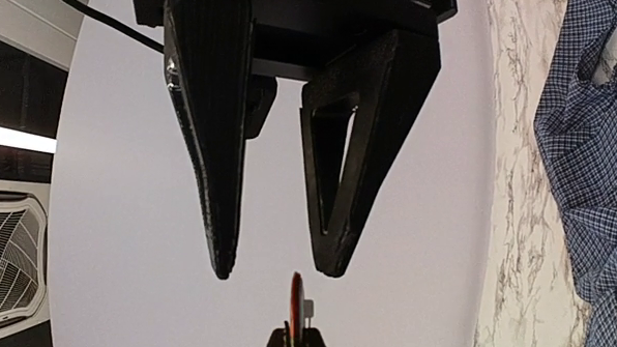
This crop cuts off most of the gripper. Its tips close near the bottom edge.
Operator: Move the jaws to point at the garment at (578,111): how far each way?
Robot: Relative to where the gripper currently aims, the garment at (578,111) lies 0.300 m right and 0.016 m up.
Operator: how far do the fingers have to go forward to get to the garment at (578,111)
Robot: The remaining forward travel before the fingers are even with the garment at (578,111) is 0.218 m.
